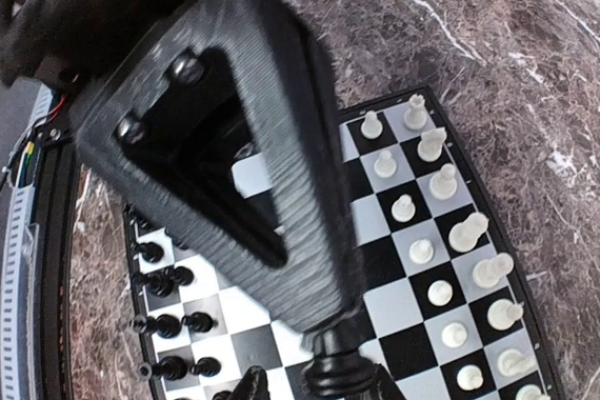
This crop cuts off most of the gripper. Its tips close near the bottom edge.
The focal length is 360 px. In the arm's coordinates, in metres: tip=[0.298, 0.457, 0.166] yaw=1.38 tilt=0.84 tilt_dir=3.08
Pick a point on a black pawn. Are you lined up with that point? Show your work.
Black pawn: pixel (205, 366)
Going straight down, the gripper lands at: (315, 381)
Gap right in the picture ≈ -0.096 m
Gap up in the picture ≈ -0.010 m, after correcting for the viewing angle (in raw pixels, the point is above the landing spot)
Picture right, in the arm's axes = (cos(yaw), sin(yaw)) = (cos(1.38), sin(1.38)) = (0.190, 0.982)
Picture up, in the arm's axes = (-sin(yaw), cos(yaw)) = (-0.982, 0.190)
Move = gap right · picture right + gap up · picture up = -0.096 · (0.190, 0.982) + (-0.010) · (-0.982, 0.190) = (-0.008, -0.096) m
Goal = tip + move = (0.298, 0.457) + (-0.008, -0.096) = (0.290, 0.361) m
Distance to move = √((-0.008)² + (-0.096)²) = 0.096 m
Lined up (within 0.02 m)? 0.096 ≥ 0.02, so no
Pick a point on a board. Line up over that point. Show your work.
Board: pixel (402, 324)
Going straight down, the gripper lands at: (315, 381)
Gap right in the picture ≈ 0.037 m
Gap up in the picture ≈ 0.020 m
Picture right, in the arm's axes = (cos(yaw), sin(yaw)) = (cos(1.38), sin(1.38)) = (0.190, 0.982)
Picture up, in the arm's axes = (-sin(yaw), cos(yaw)) = (-0.982, 0.190)
Move = gap right · picture right + gap up · picture up = 0.037 · (0.190, 0.982) + 0.020 · (-0.982, 0.190) = (-0.013, 0.040) m
Goal = tip + move = (0.298, 0.457) + (-0.013, 0.040) = (0.285, 0.497) m
Distance to move = √((-0.013)² + 0.040²) = 0.042 m
Already lined up (within 0.02 m)? 0.042 ≥ 0.02, so no
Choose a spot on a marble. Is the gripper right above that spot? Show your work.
Marble: pixel (538, 58)
Going straight down, the gripper lands at: (315, 381)
Gap right in the picture ≈ 0.201 m
Gap up in the picture ≈ 0.250 m
Picture right, in the arm's axes = (cos(yaw), sin(yaw)) = (cos(1.38), sin(1.38)) = (0.190, 0.982)
Picture up, in the arm's axes = (-sin(yaw), cos(yaw)) = (-0.982, 0.190)
Move = gap right · picture right + gap up · picture up = 0.201 · (0.190, 0.982) + 0.250 · (-0.982, 0.190) = (-0.207, 0.245) m
Goal = tip + move = (0.298, 0.457) + (-0.207, 0.245) = (0.091, 0.702) m
Distance to move = √((-0.207)² + 0.245²) = 0.321 m
Lined up (within 0.02 m)? 0.321 ≥ 0.02, so no
